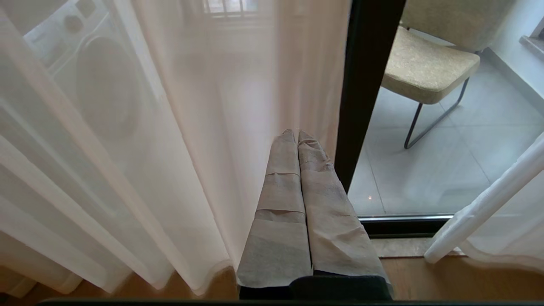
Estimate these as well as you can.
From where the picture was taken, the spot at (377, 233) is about 114 centimeters away.
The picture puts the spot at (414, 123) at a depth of 129 centimeters.
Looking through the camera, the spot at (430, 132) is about 142 centimeters away.
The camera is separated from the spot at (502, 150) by 133 centimeters.
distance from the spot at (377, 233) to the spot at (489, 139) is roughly 81 centimeters
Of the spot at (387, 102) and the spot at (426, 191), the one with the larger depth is the spot at (387, 102).
